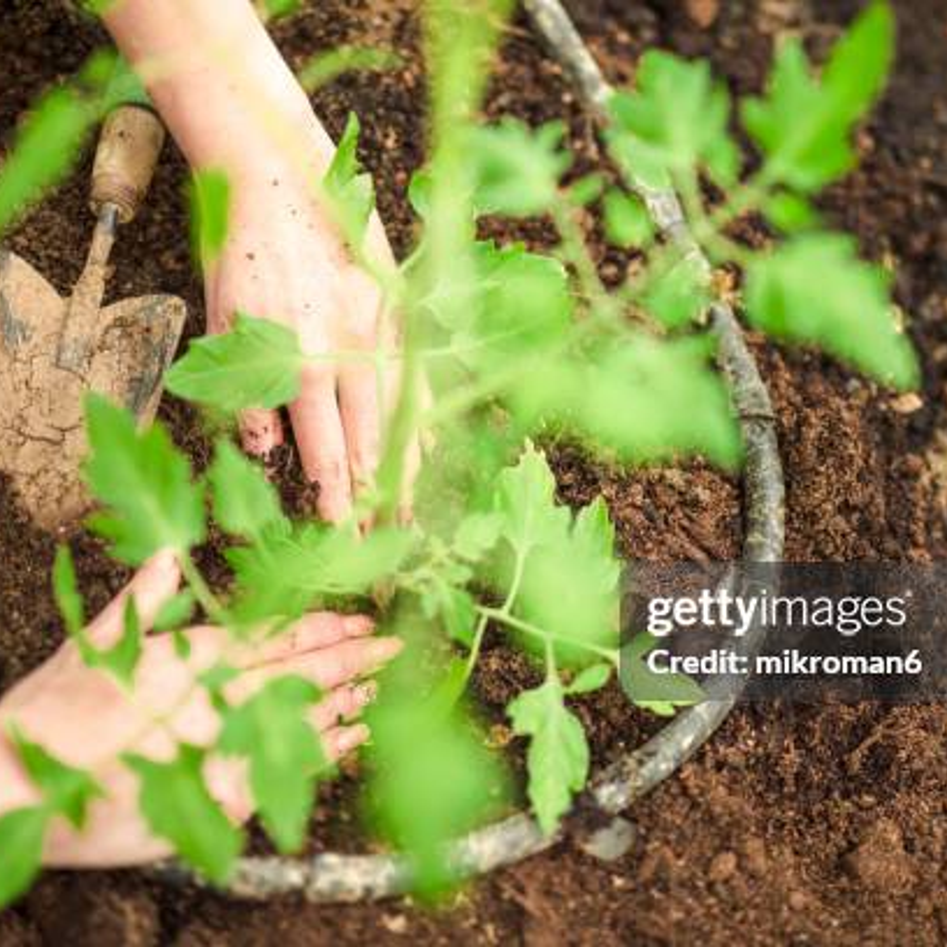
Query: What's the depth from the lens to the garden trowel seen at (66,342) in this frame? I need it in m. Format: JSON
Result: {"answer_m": 1.034}
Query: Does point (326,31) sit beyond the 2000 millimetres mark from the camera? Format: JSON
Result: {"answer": false}
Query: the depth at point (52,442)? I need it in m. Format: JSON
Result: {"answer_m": 1.011}
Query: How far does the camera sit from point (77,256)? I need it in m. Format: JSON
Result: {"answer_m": 1.082}
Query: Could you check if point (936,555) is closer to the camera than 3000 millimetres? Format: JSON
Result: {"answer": true}
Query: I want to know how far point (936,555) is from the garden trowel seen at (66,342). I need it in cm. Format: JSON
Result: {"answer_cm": 48.2}
